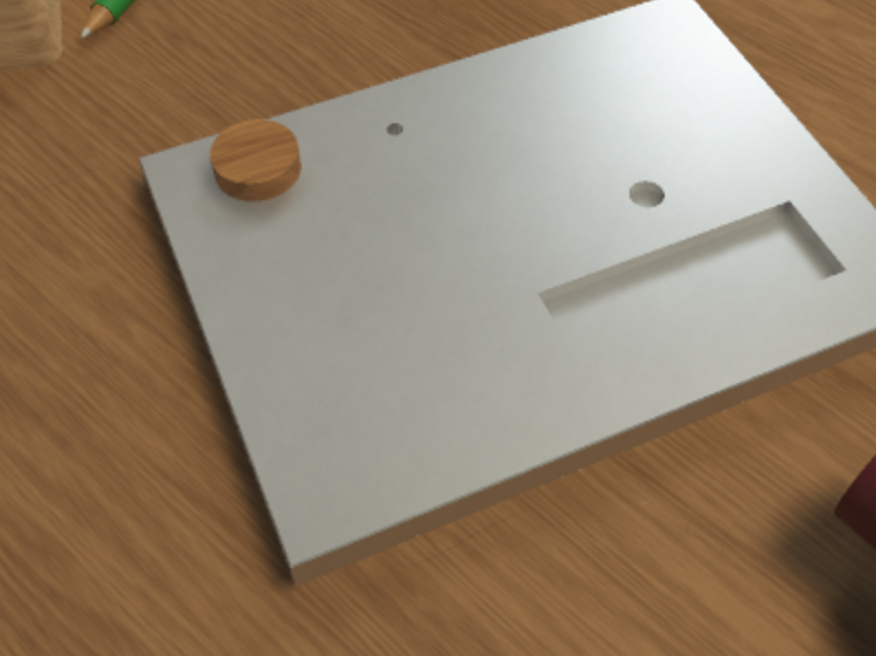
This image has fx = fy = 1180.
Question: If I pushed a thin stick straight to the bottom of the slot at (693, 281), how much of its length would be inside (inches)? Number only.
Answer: 0.2

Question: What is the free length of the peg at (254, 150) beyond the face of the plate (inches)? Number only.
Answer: 0.3

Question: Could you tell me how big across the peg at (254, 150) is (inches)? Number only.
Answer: 1.1

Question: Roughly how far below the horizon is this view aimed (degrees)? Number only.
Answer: 55

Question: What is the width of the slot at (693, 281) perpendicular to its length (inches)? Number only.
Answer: 1.2

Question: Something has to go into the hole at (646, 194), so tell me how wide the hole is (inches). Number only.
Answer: 0.4

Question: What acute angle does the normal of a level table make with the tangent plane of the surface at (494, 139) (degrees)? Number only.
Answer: 90

